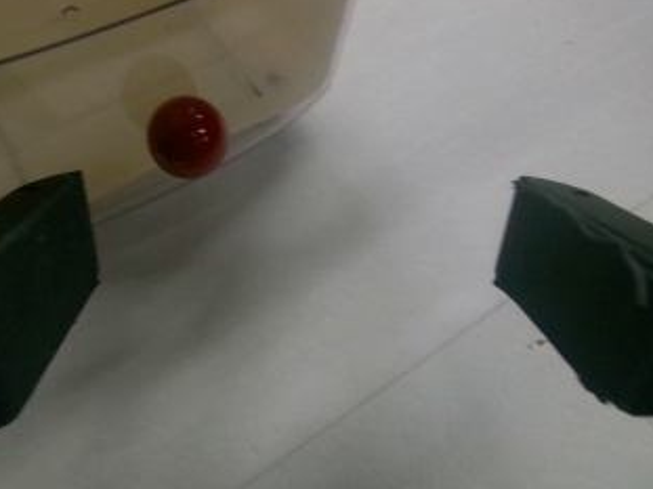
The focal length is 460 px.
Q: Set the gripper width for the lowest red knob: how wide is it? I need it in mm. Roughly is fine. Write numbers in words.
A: seventeen millimetres
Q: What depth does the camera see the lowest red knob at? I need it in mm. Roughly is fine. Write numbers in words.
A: ninety-four millimetres
